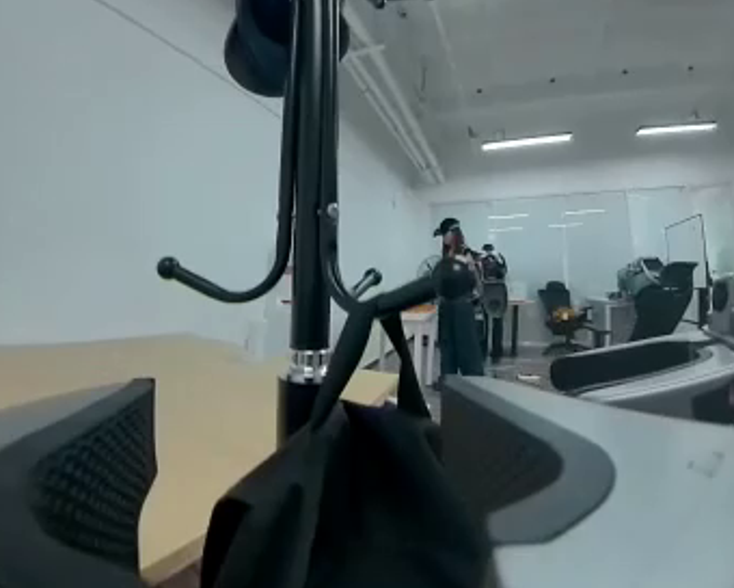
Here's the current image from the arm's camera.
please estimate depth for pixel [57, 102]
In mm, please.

Approx. 655 mm

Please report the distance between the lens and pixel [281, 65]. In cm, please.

Approx. 28.6 cm

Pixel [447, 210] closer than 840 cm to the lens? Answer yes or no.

Yes

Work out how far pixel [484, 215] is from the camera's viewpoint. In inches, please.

Approx. 196.7 in

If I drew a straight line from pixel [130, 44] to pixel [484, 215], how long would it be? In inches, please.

Approx. 197.6 in

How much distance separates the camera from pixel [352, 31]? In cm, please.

Approx. 171.1 cm

